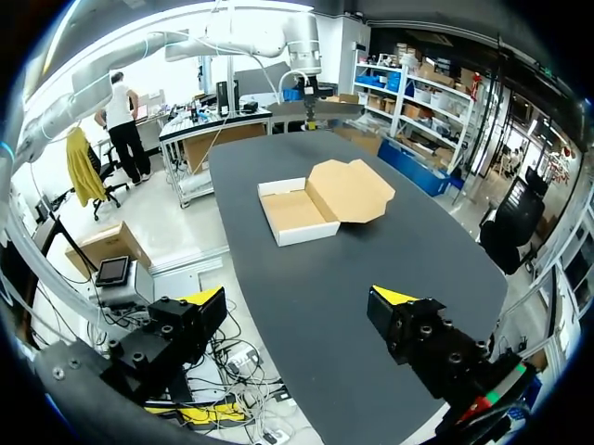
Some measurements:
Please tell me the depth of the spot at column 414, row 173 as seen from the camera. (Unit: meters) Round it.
Around 2.20 meters.

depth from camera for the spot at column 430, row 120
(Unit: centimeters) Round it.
Around 205 centimeters.

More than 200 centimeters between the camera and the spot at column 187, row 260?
Nope.

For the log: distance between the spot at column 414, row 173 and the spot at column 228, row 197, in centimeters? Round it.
Around 247 centimeters.

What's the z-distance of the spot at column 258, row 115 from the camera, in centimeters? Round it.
Around 144 centimeters.

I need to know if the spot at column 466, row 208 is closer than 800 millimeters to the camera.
Nope.

